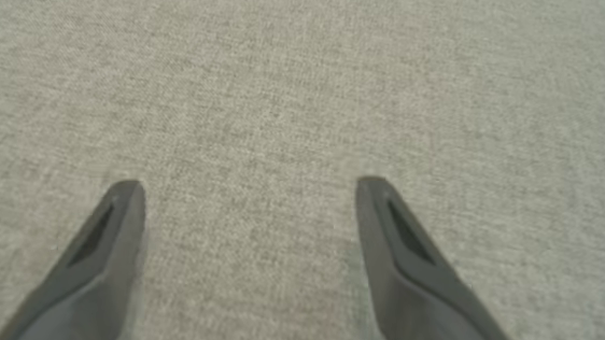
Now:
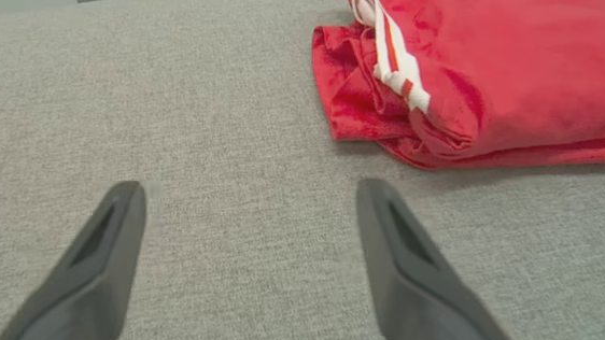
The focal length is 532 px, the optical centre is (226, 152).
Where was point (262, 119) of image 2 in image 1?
out of view
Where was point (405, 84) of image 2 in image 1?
out of view
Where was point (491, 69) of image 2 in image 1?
out of view
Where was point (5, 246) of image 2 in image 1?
out of view
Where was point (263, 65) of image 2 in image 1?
out of view
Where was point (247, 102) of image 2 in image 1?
out of view
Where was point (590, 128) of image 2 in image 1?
out of view
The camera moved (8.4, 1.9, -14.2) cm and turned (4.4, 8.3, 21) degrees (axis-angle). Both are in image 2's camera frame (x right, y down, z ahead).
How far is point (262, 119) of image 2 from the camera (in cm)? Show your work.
In image 1: out of view, so can't triangulate
Depth ≈ 26.6 cm
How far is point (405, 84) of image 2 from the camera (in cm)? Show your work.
In image 1: out of view, so can't triangulate
Depth ≈ 19.9 cm
